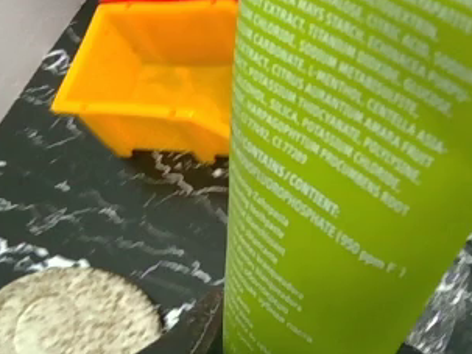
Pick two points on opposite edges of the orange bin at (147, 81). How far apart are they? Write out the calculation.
Real span ≈ 13.1 cm
Edge pixels: (139, 148), (148, 1)
Apparent span = √((148 - 139)² + (148 - 1)²) = 147 px
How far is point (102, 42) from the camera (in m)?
0.559
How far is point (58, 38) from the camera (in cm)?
68.6
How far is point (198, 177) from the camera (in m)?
0.546
